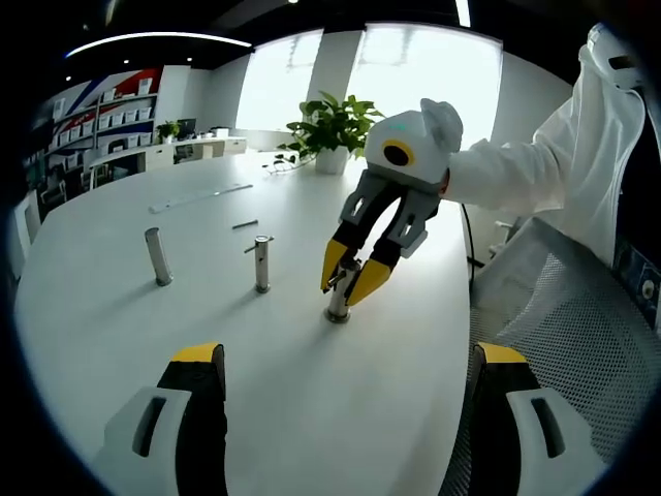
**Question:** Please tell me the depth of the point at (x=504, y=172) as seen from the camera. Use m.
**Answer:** roughly 0.199 m

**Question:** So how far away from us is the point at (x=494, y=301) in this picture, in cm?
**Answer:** roughly 26.9 cm

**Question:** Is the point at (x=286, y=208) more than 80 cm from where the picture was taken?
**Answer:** nope

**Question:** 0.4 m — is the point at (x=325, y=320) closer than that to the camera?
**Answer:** yep

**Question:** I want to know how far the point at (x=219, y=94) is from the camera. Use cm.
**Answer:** roughly 333.7 cm

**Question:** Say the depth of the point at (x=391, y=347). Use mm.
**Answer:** roughly 196 mm

